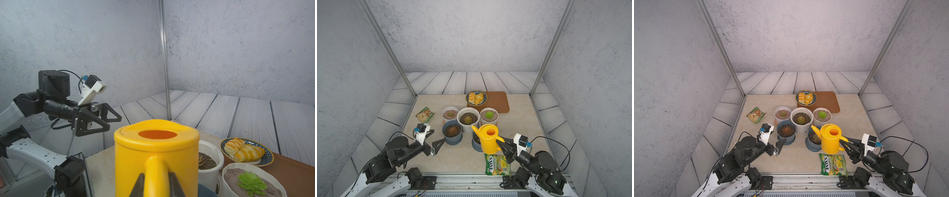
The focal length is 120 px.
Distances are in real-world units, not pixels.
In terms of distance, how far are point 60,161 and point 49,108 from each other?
8.11 inches

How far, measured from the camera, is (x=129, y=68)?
1008 mm

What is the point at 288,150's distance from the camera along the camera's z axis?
0.49 meters

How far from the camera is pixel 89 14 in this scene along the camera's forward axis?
0.79 meters

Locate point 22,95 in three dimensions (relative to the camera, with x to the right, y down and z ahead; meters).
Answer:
(-0.406, -0.008, 0.359)

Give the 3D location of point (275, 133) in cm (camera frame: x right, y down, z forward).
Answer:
(52.9, 14.9, 53.2)

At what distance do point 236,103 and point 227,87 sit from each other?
0.16 m

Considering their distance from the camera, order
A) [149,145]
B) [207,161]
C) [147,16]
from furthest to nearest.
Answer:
[147,16] → [207,161] → [149,145]

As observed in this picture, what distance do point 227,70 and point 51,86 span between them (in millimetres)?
927

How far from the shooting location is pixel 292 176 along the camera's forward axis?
0.42m

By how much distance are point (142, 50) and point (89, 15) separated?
41.8cm

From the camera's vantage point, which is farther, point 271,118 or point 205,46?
point 205,46

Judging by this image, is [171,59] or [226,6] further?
[171,59]

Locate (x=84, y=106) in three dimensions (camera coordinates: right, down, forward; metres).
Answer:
(-0.210, 0.022, 0.344)

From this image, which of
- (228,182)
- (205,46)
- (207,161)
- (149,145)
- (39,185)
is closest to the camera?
(149,145)

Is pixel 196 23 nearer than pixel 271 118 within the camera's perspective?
No

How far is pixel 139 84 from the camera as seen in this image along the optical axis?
108.0cm

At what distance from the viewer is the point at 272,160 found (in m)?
0.45

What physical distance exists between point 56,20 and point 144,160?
0.94m

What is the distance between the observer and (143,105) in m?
1.01

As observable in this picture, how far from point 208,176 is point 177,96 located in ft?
2.60

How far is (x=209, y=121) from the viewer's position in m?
0.77

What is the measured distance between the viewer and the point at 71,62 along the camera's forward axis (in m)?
0.76
